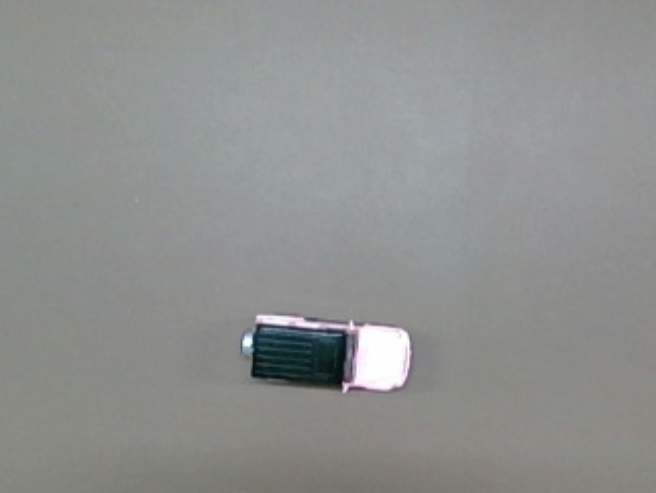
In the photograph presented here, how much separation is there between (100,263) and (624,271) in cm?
42.9

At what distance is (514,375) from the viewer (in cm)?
63.7

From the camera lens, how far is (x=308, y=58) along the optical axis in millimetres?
655

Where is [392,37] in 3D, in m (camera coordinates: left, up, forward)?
(-0.053, 0.168, 0.650)

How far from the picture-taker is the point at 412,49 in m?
0.648

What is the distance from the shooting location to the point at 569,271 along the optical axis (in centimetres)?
63.6

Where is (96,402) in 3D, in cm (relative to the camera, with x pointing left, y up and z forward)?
(18.7, -12.8, 66.2)

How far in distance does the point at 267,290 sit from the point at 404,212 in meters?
0.128

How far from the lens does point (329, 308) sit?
0.651m

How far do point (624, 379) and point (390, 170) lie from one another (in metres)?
0.261

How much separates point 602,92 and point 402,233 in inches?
7.90

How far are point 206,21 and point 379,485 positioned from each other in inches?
15.87

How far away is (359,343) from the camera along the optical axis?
2.054 feet

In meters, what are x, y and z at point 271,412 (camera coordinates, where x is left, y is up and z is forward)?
(0.045, -0.137, 0.652)

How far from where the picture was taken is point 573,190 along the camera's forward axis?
63.6 centimetres

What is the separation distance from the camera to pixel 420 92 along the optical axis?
0.647 m

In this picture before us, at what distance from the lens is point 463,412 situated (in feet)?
2.100

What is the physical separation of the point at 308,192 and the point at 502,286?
0.577 feet
